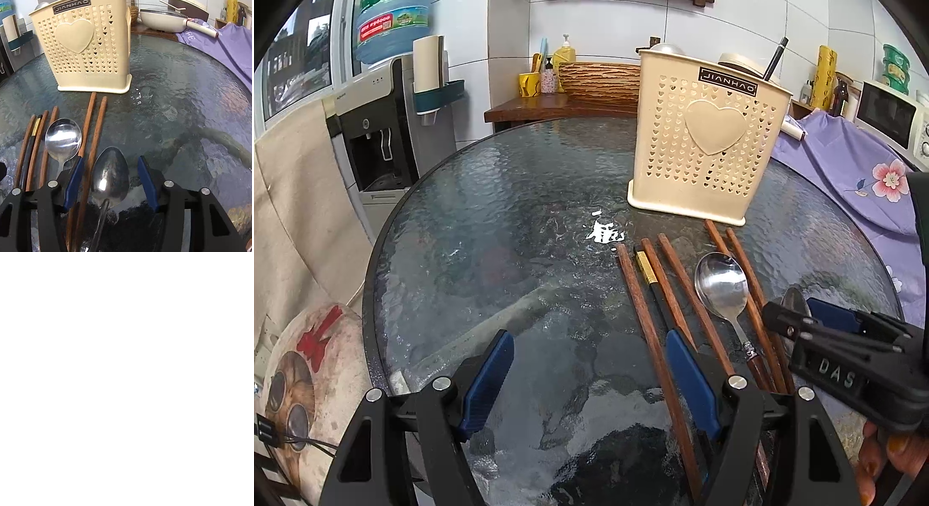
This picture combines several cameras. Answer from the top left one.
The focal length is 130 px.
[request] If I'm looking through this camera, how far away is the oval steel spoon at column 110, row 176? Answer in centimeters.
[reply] It's about 9.9 cm away.
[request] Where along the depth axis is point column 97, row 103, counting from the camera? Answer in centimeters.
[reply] It's 18.8 cm away.
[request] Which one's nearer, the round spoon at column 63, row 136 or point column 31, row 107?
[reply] The round spoon at column 63, row 136, it seems.
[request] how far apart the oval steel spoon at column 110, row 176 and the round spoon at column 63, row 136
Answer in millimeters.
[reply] The distance is about 68 mm.
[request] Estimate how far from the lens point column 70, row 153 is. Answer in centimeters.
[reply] 12.8 cm or so.
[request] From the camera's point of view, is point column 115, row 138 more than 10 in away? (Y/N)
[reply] N
